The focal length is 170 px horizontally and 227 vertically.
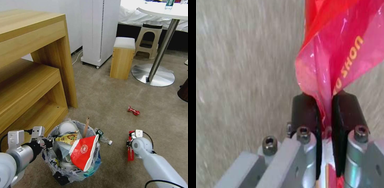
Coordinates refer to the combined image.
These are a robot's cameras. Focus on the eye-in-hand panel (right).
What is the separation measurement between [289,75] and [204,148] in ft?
0.377

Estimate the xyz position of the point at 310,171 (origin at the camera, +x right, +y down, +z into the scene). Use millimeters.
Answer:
(12, 32, 94)

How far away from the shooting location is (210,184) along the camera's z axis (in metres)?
0.203

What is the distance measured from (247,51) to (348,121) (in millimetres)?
143

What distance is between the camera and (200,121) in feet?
0.675

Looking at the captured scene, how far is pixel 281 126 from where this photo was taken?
0.199 m

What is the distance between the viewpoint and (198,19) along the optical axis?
21.2 centimetres

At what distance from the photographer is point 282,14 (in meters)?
0.205

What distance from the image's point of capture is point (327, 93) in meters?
0.115

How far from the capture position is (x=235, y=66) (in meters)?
0.206

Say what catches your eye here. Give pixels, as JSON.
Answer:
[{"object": "red wrapper", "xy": [352, 26]}]

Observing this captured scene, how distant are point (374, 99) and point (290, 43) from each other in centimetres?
11.1

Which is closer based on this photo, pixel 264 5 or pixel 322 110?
pixel 322 110

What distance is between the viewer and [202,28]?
0.211 meters

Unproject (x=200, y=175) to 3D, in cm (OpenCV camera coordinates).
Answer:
(-10.1, 6.9, 20.4)

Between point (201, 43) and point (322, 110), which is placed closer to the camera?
point (322, 110)

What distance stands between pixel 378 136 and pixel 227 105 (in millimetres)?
177
